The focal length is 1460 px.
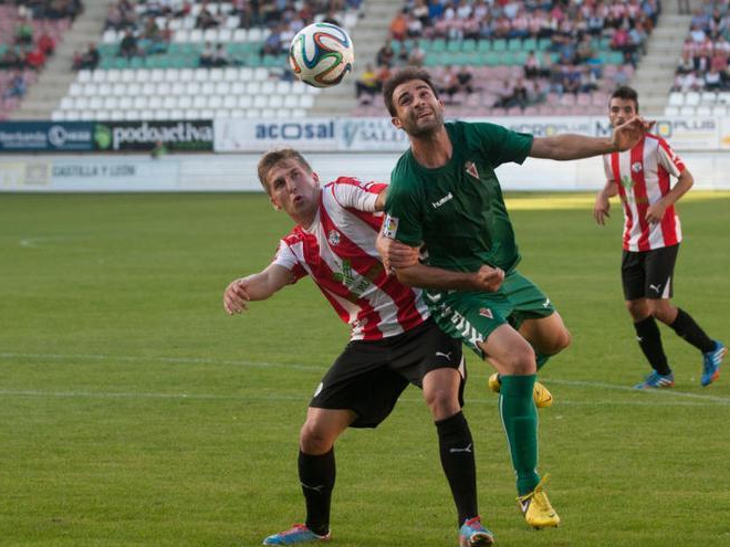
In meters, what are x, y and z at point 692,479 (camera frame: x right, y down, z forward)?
(1.70, 1.07, 7.55)

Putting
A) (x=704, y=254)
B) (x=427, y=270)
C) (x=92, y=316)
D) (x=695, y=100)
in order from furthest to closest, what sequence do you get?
(x=695, y=100)
(x=704, y=254)
(x=92, y=316)
(x=427, y=270)

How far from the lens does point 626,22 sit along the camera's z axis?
4731 centimetres

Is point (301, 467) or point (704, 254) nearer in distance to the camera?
point (301, 467)

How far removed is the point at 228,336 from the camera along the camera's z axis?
14.2 metres

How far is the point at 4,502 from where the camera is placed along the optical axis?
288 inches

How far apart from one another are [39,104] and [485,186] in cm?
4634

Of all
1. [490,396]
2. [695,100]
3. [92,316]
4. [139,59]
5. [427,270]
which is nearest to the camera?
[427,270]

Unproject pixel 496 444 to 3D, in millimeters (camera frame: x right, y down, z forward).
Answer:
(780, 1021, 8679)

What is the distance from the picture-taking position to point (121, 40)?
53.0 metres

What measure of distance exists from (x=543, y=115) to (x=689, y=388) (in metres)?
33.4

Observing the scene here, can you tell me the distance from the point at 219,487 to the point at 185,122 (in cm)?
3776

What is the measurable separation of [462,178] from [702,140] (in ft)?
114

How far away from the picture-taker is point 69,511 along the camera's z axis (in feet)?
23.2

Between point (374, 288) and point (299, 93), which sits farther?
point (299, 93)

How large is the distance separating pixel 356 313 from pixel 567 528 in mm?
1363

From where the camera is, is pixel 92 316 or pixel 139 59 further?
pixel 139 59

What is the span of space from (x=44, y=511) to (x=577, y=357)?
20.8 feet

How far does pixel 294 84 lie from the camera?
164 ft

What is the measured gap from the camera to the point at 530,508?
632 centimetres

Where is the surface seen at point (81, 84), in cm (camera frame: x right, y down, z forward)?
(-996, -664, 5137)

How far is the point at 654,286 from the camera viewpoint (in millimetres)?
10881

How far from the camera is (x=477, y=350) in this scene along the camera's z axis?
6455 millimetres
